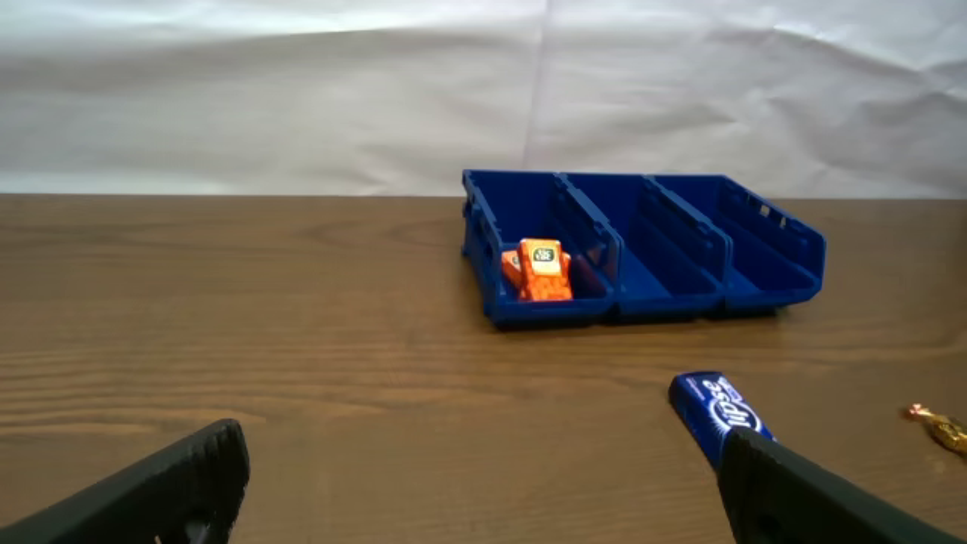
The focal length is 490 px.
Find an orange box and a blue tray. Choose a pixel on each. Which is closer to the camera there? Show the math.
Orange box: pixel (546, 266), depth ≈ 40.9 cm
Blue tray: pixel (683, 247), depth ≈ 45.1 cm
Depths: 40.9 < 45.1
Closer to the camera: orange box
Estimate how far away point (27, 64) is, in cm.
48.2
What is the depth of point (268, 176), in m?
0.574
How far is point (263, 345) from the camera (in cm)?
36.5
